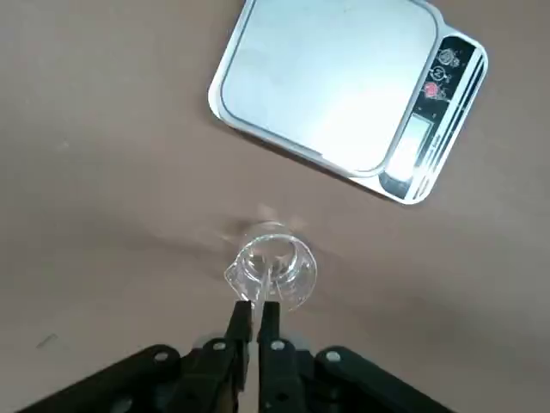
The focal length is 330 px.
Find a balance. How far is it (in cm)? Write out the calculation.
Position in the image: (344, 87)
Edge pixels: (237, 22), (463, 125)
Apparent span = √((463 − 237)² + (125 − 22)²) = 248 px
Actual span ≈ 20.2 cm
Distance = focal length × actual span / apparent span = 330 × 20.2 / 248 = 26.9 cm
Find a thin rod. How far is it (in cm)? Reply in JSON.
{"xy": [268, 277], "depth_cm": 25.0}
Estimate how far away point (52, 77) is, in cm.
26.8
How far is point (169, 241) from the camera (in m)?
0.294
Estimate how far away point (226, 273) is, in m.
0.301
